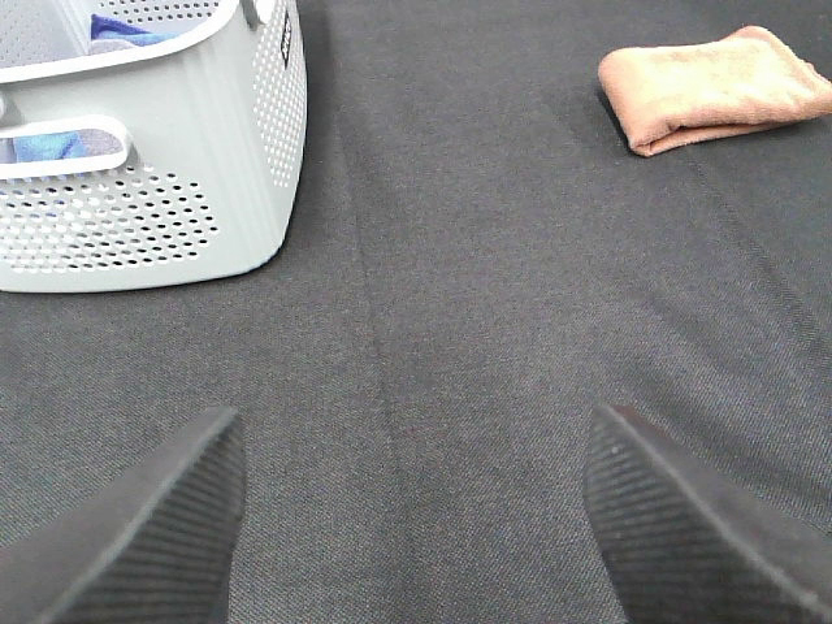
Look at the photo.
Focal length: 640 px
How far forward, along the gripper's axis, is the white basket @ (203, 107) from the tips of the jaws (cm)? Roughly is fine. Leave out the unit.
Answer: 26
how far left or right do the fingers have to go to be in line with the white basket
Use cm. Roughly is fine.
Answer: left: 11
